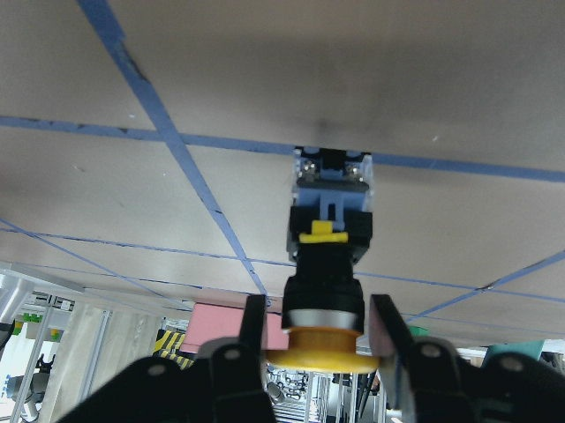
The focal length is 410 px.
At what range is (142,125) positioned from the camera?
0.621 ft

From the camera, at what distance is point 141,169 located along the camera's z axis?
23.7cm

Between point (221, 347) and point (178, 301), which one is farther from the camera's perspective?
point (178, 301)

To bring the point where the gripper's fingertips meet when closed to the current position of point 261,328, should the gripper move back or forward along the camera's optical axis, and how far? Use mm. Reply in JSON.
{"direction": "back", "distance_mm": 36}

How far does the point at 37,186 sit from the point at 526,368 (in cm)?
30.7

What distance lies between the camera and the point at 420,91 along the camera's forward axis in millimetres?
140

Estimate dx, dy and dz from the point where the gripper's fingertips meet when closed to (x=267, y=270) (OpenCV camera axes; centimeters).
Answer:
(-3.6, 2.7, 29.5)

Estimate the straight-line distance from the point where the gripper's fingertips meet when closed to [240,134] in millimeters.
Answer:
84

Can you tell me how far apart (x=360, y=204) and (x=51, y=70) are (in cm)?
12.8

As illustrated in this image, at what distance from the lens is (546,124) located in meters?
0.148

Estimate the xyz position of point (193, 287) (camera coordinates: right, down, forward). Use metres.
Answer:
(-0.153, 0.124, 0.661)

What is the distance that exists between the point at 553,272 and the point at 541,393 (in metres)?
0.274

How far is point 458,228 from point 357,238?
0.146 meters

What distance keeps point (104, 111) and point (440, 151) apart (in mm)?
147

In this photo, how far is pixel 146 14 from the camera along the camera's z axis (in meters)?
0.125

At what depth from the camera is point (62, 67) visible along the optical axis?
155mm

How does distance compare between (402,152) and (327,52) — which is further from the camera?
(402,152)

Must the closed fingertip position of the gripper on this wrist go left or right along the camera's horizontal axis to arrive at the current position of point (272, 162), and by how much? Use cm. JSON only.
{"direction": "left", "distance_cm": 2.0}

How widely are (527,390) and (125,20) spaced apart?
148 millimetres

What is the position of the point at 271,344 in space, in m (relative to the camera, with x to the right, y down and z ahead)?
(-0.038, 0.279, 0.860)

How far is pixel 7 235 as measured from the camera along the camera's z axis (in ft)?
1.541

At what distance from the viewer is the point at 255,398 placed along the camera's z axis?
8.2cm

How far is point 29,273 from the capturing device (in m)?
0.724

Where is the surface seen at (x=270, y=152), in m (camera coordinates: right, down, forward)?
(-0.009, -0.027, 0.197)

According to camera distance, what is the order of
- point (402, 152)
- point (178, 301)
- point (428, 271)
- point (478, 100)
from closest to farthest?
point (478, 100) < point (402, 152) < point (428, 271) < point (178, 301)

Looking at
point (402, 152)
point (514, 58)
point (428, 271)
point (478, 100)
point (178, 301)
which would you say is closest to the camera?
point (514, 58)

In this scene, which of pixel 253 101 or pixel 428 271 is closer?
pixel 253 101
